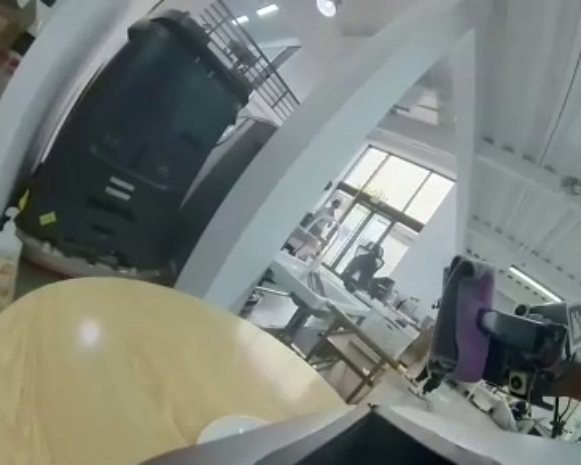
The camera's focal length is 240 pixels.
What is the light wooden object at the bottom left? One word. Table
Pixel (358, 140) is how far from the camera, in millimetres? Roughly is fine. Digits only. 973
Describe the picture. A tilted wide-angle view of a bright indoor workspace shows a light wood surface in front, a large dark object at the upper left, and desks and windows in the background.
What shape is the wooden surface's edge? Rounded and curved
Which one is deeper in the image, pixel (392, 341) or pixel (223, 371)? pixel (392, 341)
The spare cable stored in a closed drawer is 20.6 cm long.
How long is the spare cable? The spare cable is 20.6 cm long.
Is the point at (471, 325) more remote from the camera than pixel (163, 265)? No.
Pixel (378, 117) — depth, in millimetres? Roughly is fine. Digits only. 958
